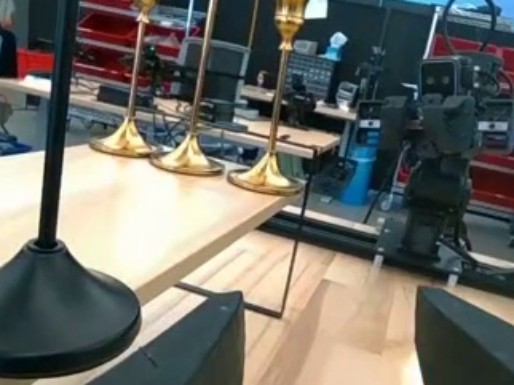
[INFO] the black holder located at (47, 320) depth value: 164 millimeters
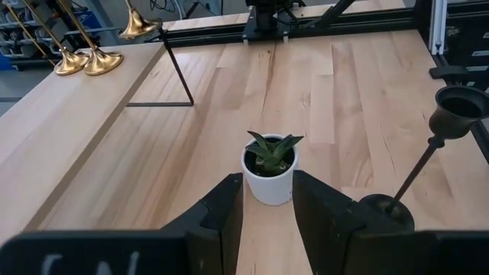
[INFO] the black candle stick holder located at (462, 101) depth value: 168 millimeters
